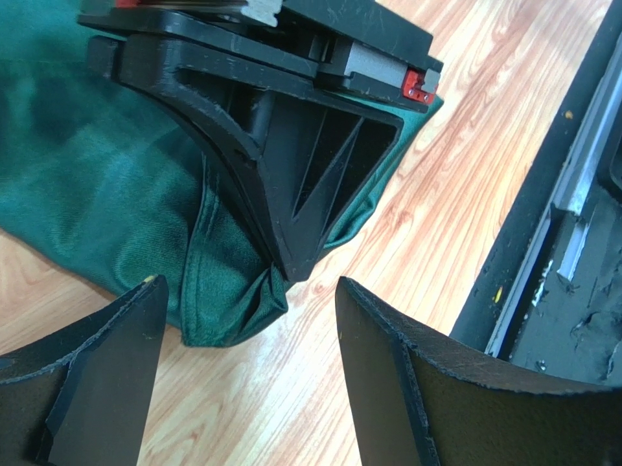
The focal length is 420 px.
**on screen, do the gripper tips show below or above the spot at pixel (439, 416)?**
Above.

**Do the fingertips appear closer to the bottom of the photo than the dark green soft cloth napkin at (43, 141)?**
Yes.

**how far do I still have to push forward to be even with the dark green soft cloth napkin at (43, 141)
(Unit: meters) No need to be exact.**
0.06 m.

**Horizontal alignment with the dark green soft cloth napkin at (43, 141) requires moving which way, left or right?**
Left.

